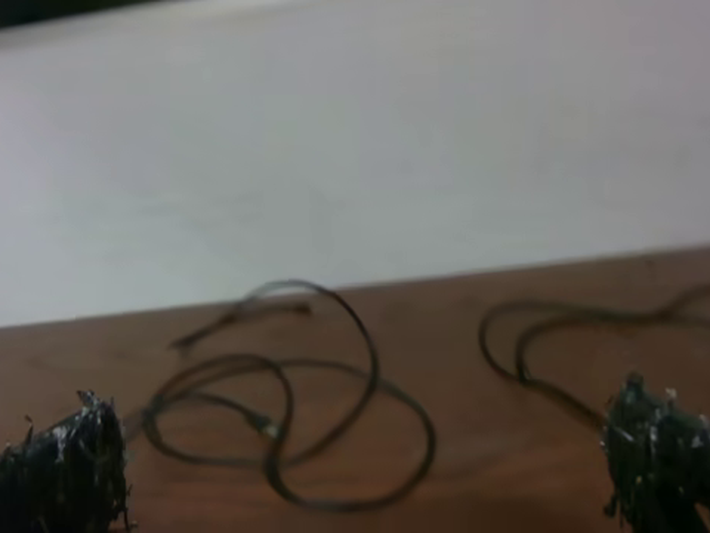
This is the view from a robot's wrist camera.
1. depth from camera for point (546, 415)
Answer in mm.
~379 millimetres
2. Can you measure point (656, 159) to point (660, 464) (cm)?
~61.3 centimetres
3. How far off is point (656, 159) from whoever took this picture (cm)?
~57.8 centimetres
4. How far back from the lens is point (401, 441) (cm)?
~37.8 centimetres
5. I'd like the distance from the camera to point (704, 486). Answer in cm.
~6.9 centimetres
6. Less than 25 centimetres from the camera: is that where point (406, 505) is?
no
